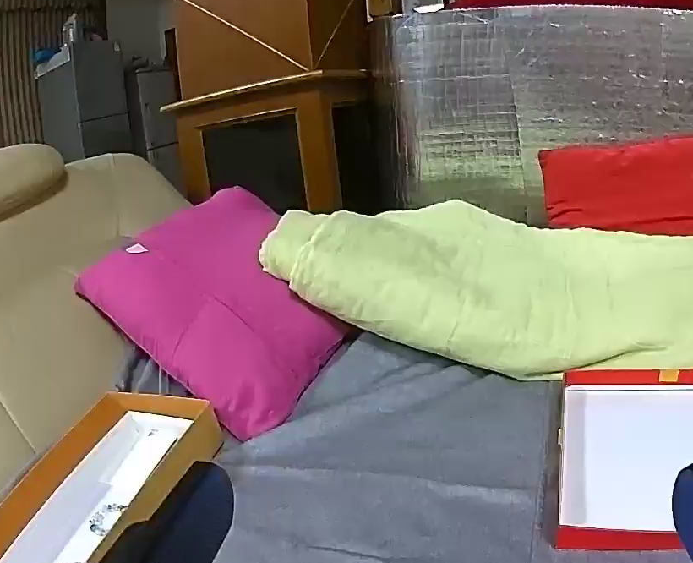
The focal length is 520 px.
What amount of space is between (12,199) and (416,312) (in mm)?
738

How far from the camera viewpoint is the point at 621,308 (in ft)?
2.071

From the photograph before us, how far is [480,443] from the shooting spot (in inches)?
21.75

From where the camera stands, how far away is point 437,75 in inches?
45.45

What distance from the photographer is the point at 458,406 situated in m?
0.624

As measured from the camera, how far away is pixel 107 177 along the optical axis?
1068mm

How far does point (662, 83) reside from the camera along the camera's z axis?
3.114 ft

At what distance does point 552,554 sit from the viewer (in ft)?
1.264

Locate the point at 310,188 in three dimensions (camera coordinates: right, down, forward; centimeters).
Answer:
(-8.5, -21.0, 116.1)

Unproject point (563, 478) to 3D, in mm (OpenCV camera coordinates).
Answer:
(212, 198, 459)

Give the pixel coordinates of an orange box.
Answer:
[86, 489]

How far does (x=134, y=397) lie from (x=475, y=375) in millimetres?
477

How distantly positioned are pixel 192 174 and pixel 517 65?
2.737 feet

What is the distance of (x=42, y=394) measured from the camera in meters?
0.657

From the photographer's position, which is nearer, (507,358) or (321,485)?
(321,485)

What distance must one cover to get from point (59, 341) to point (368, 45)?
97.8cm

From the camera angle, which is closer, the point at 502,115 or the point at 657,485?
the point at 657,485

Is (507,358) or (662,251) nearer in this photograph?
(507,358)
